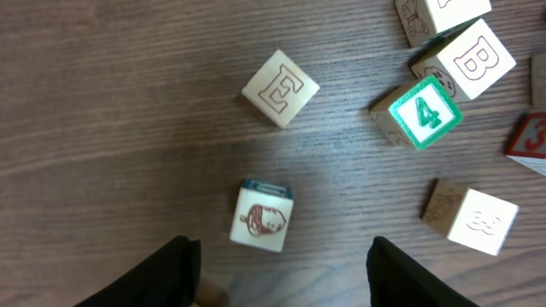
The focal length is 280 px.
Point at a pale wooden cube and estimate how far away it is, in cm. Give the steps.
Pixel: (279, 89)
Endpoints: (261, 110), (299, 68)
Span in pixels = √((299 - 261)² + (110 - 68)²) = 57 px
True span ≈ 2.9 cm
Distance = focal length × true span / span in pixels = 280 × 2.9 / 57 = 14.2 cm
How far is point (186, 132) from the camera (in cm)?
17.9
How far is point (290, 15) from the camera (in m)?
0.171
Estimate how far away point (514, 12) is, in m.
0.169
